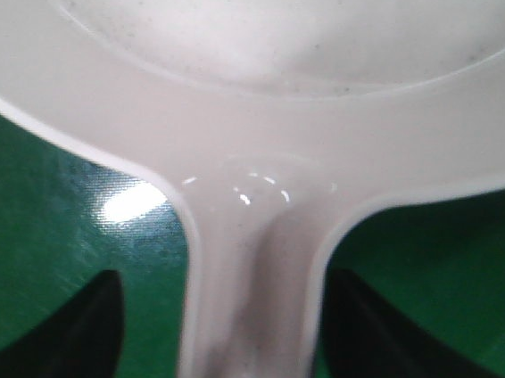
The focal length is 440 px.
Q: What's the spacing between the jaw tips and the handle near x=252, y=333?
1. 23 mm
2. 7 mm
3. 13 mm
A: 1
